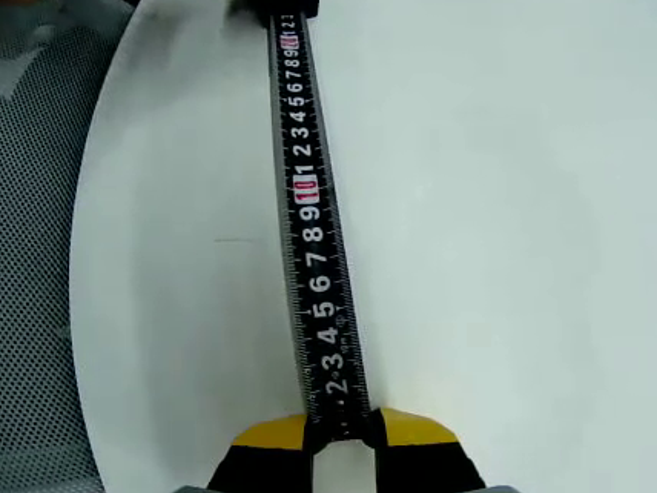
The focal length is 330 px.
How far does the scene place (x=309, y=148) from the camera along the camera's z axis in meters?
0.145

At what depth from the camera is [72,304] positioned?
150 mm

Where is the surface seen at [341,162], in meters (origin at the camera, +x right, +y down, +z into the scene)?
(0.006, -0.040, 0.149)

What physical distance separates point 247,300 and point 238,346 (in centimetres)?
2.1

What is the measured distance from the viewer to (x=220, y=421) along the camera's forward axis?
0.417ft

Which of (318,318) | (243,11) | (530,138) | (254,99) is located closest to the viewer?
(318,318)

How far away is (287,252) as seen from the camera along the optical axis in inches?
5.13

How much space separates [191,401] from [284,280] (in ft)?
0.245

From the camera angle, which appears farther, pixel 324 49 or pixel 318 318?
pixel 324 49

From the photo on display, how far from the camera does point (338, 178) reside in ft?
0.482

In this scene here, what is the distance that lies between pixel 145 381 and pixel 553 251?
21.1 cm

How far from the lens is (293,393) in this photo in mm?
127

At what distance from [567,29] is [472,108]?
149 mm

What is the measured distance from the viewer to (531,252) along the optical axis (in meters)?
0.129

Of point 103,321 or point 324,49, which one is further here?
point 324,49

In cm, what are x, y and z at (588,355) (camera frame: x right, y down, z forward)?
(12.5, 5.2, 11.3)

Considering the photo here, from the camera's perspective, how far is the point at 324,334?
119 millimetres
